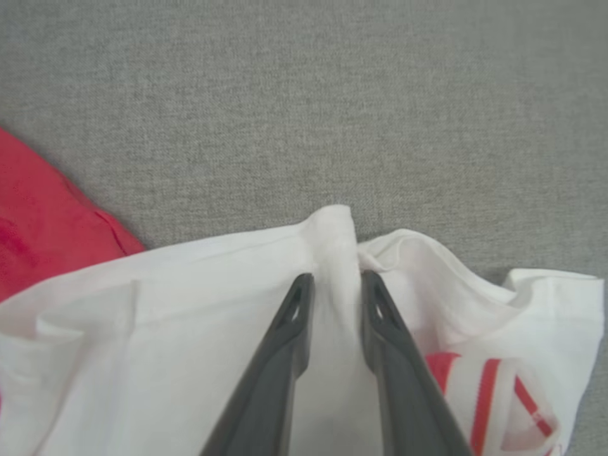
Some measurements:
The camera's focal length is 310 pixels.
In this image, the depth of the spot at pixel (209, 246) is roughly 11 cm.
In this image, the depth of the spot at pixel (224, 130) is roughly 13 cm.
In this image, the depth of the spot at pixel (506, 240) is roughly 12 cm.
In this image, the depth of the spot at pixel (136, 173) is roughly 13 cm.
